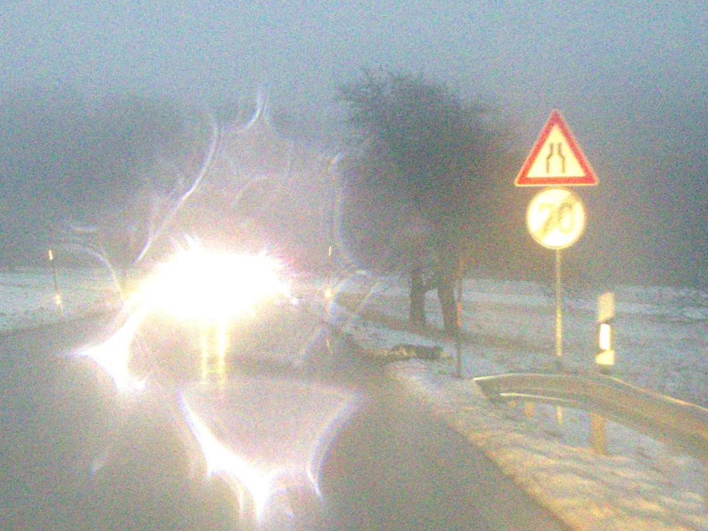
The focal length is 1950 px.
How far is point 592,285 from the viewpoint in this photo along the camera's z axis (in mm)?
14866

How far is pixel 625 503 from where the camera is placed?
36.7ft

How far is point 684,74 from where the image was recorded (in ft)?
60.7

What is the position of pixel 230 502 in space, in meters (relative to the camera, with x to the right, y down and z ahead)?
(-0.74, 1.42, 11.80)

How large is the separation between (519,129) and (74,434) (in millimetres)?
5501

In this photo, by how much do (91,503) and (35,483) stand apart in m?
1.30

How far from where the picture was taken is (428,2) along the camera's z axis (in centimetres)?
1872

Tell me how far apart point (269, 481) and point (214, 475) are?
0.38 metres

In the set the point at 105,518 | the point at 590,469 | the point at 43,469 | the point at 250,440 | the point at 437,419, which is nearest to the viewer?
the point at 105,518

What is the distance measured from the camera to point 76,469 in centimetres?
1381

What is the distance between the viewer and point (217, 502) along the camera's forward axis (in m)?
11.8

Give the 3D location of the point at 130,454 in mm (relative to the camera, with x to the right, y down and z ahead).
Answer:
(-1677, 1414, 14619)

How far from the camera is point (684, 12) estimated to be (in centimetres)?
1837

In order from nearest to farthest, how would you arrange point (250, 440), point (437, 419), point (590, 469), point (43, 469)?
point (590, 469) → point (43, 469) → point (250, 440) → point (437, 419)

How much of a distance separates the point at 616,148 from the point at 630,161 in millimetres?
194

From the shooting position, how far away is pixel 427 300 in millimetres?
18892

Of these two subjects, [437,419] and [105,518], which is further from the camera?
[437,419]

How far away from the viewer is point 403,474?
13.8 meters

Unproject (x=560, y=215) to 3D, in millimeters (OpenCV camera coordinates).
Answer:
(1987, -482, 18847)

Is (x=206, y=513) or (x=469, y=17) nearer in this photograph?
(x=206, y=513)

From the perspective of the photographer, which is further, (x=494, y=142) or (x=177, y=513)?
(x=494, y=142)

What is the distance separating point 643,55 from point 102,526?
945 centimetres

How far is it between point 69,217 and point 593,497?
54.7 m
